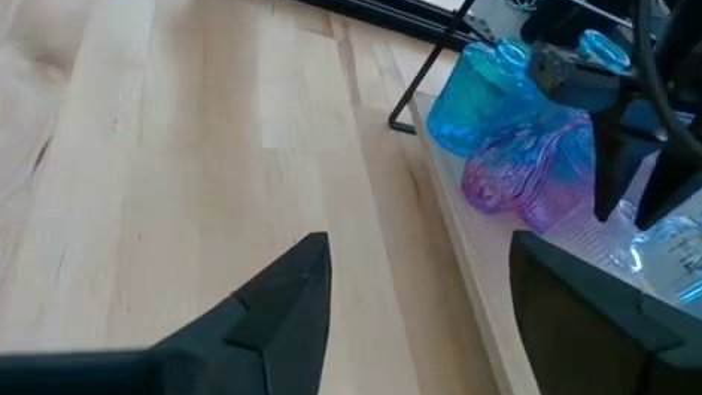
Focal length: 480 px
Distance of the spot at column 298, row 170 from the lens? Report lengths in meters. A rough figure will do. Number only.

0.39

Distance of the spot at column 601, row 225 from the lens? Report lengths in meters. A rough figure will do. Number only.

0.36

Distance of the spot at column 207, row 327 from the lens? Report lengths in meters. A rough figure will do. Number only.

0.07

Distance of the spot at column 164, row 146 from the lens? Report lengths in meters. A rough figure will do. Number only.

0.35

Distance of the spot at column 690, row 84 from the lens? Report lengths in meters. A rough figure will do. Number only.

0.25

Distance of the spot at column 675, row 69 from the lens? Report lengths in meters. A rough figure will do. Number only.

0.25

